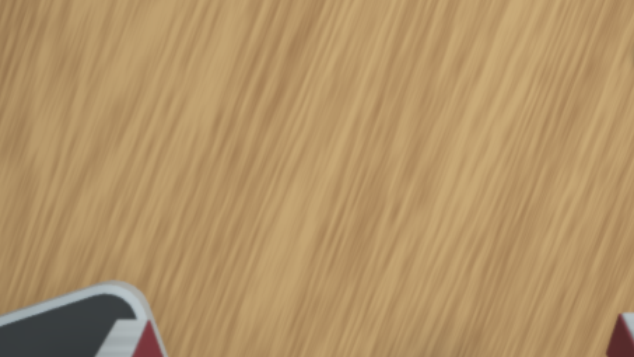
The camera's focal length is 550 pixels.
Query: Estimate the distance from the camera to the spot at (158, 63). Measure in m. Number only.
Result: 0.160
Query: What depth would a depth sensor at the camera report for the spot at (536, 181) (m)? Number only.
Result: 0.166
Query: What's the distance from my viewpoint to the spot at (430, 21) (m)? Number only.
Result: 0.161
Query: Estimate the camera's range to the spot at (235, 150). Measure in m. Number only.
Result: 0.163
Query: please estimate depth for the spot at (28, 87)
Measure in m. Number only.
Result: 0.160
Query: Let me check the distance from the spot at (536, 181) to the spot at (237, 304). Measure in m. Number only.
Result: 0.098
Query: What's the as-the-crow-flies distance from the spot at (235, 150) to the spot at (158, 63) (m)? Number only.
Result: 0.032
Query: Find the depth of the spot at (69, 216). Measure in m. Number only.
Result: 0.163
